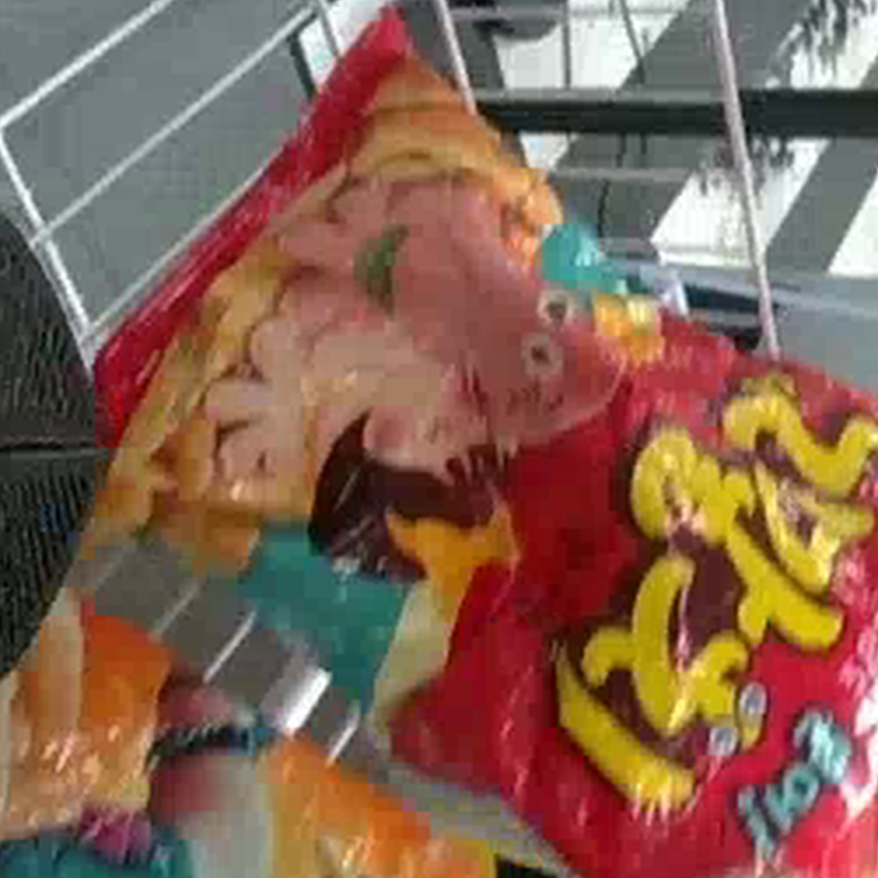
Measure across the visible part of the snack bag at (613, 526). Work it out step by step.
True size ≈ 12.6 cm
Opposite edges: (418, 765), (753, 357)
Size in pixels = √((753 − 418)² + (765 − 357)²) = 528 px
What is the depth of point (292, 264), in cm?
29.4
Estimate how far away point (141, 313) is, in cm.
30.0
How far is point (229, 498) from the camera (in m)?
0.275
